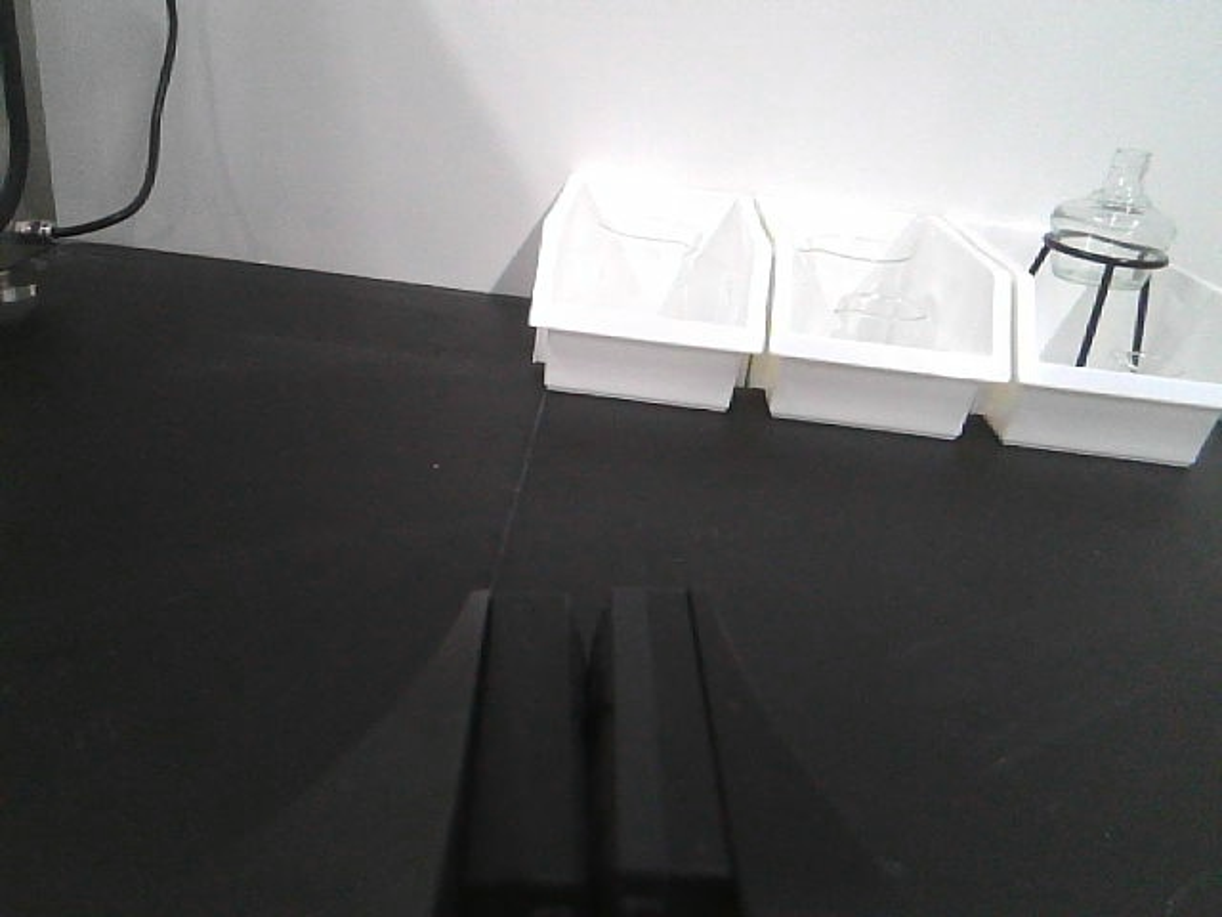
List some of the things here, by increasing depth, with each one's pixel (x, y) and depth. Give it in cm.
white plastic bin: [1161, 407], 62.6 cm
white plastic bin: [814, 367], 63.5 cm
black metal tripod stand: [1146, 258], 63.5 cm
clear glass bottle: [1117, 220], 64.1 cm
white plastic bin: [646, 291], 80.5 cm

